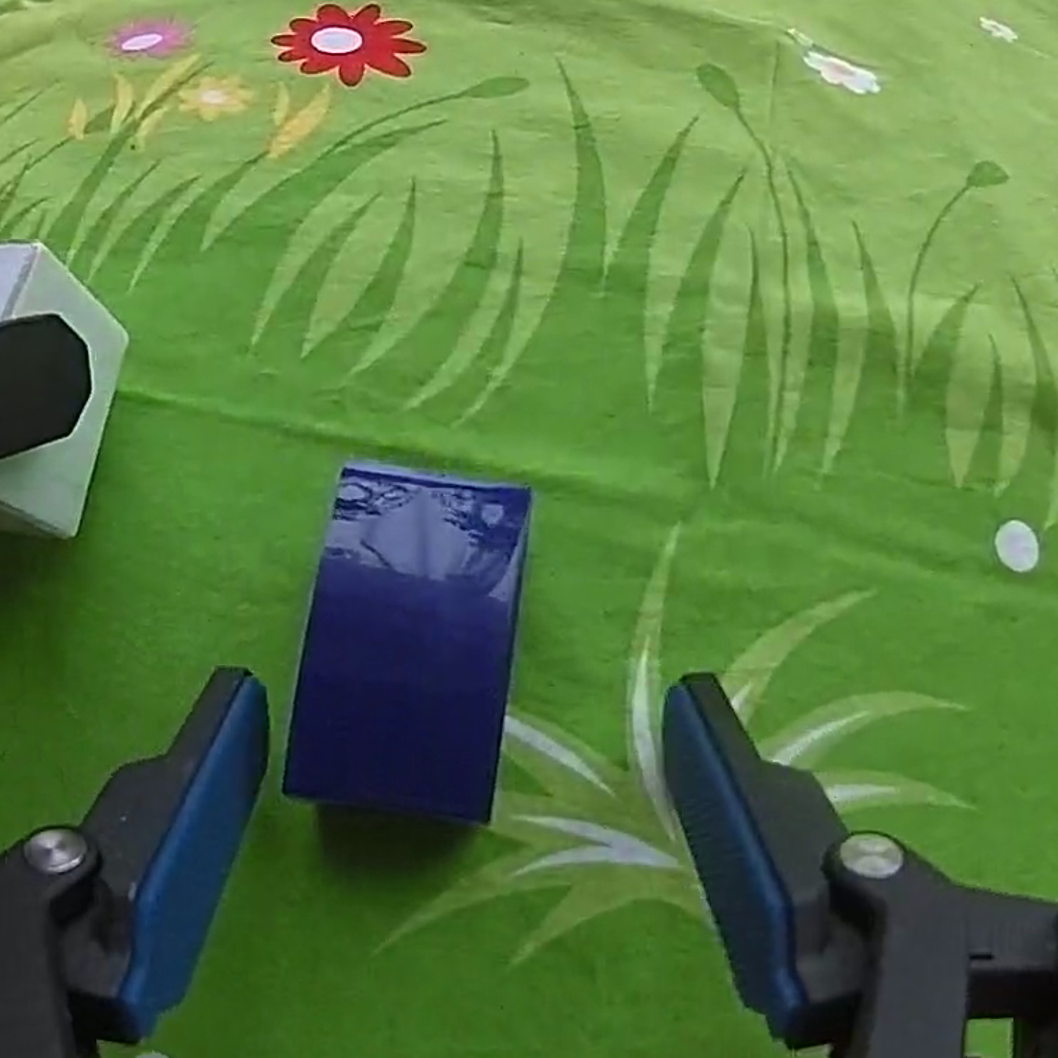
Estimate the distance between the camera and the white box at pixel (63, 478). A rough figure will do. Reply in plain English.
From the viewpoint of this photo, the white box at pixel (63, 478) is 13 cm away.
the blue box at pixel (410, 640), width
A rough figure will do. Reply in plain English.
A grasp on the blue box at pixel (410, 640) requires a jaw opening of about 3 cm.
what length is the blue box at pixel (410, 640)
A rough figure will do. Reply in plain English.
The longest visible dimension of the blue box at pixel (410, 640) is 5 cm.
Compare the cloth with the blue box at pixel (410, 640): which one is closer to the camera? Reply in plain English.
Between the cloth and the blue box at pixel (410, 640), the one more in the foreground is the blue box.
